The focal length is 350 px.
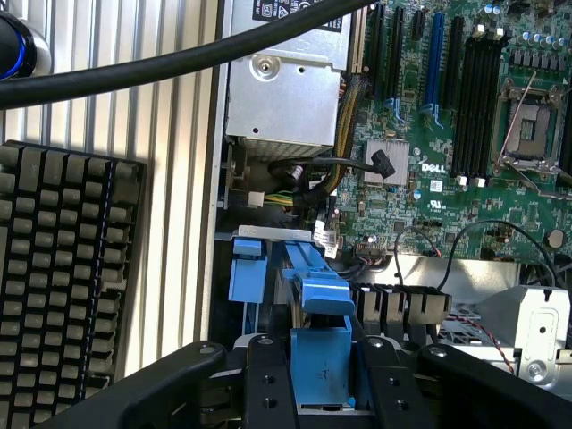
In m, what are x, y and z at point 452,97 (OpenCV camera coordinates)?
(0.168, -0.122, 0.352)

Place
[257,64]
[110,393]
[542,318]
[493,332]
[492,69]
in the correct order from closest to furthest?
[110,393] → [257,64] → [542,318] → [493,332] → [492,69]

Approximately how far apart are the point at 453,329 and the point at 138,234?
1.022ft

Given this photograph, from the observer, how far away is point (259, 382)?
0.086 metres

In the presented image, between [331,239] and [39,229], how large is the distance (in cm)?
25.8

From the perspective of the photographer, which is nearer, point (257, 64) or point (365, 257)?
point (257, 64)

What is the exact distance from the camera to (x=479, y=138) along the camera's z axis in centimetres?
35.8

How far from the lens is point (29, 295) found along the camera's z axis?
314 mm

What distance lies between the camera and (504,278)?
391 millimetres

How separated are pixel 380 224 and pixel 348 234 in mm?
35

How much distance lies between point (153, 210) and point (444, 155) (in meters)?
0.300

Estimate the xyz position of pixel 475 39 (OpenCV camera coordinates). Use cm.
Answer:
(19.0, -18.0, 35.0)

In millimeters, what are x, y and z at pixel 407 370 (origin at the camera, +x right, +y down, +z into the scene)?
(32, 40, 92)

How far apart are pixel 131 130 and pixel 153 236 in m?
0.105

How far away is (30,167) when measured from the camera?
305 mm

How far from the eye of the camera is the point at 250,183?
0.344 meters

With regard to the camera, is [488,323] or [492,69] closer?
[488,323]

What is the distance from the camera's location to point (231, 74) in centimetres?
18.9

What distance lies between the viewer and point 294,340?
0.382 ft

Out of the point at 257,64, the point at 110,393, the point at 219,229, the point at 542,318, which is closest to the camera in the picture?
the point at 110,393

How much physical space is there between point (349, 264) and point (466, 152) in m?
0.166

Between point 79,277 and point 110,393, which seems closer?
point 110,393

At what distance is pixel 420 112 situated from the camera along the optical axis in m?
0.352
